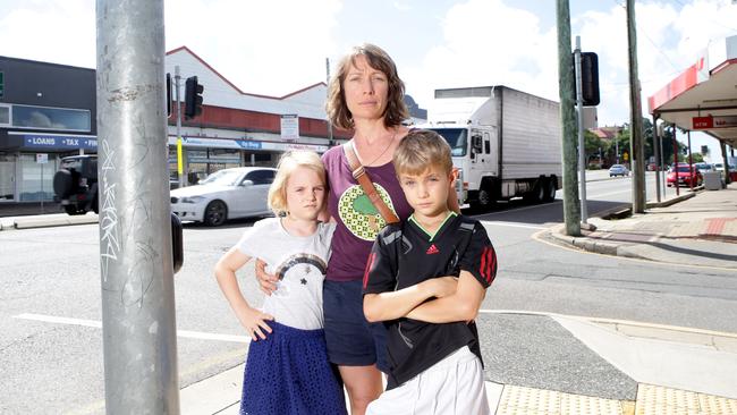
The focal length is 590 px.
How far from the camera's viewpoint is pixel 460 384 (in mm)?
2010

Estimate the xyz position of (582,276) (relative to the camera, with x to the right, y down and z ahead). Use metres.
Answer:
(2.87, 0.92, 7.95)

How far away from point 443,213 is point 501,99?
1787cm

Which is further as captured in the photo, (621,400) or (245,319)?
(621,400)

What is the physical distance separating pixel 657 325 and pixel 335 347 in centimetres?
395

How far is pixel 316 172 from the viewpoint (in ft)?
8.02

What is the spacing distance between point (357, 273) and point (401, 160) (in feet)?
1.71

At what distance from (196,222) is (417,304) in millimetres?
14220

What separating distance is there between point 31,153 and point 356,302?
102 ft

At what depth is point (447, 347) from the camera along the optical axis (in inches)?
79.9

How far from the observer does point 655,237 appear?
36.7ft

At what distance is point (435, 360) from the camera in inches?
80.0

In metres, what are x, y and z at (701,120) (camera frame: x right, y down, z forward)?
(13.13, -3.42, 23.33)

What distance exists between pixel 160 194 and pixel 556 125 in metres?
25.2

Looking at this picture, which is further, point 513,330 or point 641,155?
point 641,155

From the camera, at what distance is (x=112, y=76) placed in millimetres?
1874

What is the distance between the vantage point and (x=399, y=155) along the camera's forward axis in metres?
2.12

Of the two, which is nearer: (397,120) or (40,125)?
(397,120)

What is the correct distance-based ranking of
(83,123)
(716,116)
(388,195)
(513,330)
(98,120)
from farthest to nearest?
(83,123), (716,116), (513,330), (388,195), (98,120)

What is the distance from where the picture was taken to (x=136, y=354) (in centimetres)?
187

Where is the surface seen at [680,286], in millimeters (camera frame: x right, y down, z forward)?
(3829, 966, 7250)

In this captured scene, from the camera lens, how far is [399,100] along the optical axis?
2516mm

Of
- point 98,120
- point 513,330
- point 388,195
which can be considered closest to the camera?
point 98,120
